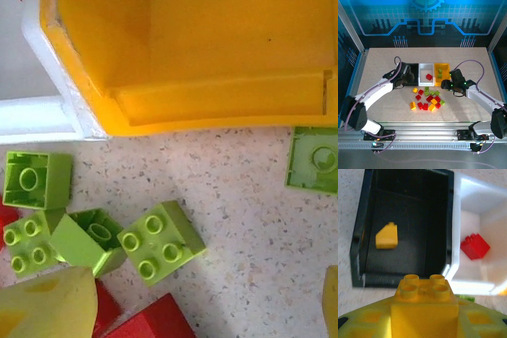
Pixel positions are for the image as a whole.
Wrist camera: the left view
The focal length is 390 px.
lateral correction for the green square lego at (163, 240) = left
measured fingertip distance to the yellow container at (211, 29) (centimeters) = 15
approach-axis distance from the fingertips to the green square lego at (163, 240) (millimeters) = 84
